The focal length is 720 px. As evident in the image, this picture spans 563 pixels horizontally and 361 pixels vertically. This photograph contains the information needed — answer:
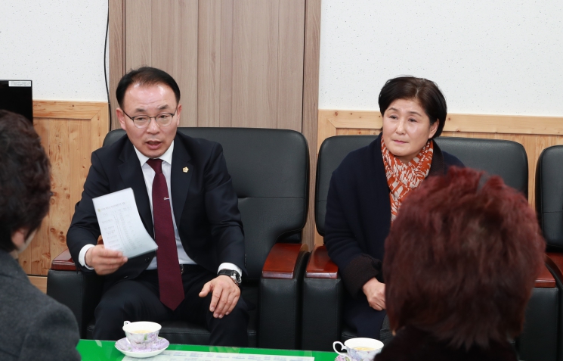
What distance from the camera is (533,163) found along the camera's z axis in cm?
319

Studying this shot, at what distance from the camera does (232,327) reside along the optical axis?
86.0 inches

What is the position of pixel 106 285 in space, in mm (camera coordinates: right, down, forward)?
(-581, 348, 2402)

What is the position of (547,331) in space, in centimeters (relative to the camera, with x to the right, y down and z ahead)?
(83, 47, 222)

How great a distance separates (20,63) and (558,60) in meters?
2.46

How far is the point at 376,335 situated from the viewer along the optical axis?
2.19 metres

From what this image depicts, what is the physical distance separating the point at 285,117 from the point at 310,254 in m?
0.90

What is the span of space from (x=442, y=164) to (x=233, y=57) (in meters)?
1.25

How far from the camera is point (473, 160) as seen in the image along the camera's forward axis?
8.72 ft

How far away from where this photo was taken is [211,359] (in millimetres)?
1756

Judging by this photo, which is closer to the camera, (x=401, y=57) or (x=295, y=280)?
(x=295, y=280)

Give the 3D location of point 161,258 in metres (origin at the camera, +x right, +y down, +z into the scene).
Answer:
(-0.39, 0.25, 2.35)

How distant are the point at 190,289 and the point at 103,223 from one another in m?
0.41

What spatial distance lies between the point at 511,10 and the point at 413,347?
252 centimetres

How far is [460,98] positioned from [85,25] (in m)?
1.74

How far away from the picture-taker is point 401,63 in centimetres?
318

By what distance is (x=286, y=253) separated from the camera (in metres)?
2.52

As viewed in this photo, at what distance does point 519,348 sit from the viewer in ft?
7.38

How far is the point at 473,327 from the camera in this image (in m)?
0.90

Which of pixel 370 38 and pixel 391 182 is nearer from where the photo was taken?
pixel 391 182

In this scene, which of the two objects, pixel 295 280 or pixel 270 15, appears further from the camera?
pixel 270 15
